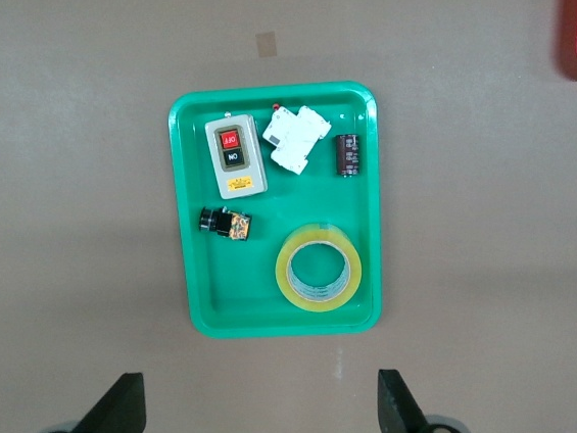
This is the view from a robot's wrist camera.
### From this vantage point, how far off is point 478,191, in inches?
I'd estimate 20.8 inches.

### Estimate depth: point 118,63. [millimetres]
It's roughly 520 millimetres from the lens.

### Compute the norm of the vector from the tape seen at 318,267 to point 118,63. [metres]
They're about 0.379 metres apart.

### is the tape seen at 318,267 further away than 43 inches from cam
No.

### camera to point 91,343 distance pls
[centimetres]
58.8 centimetres or so.

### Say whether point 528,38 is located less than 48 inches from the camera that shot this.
Yes.

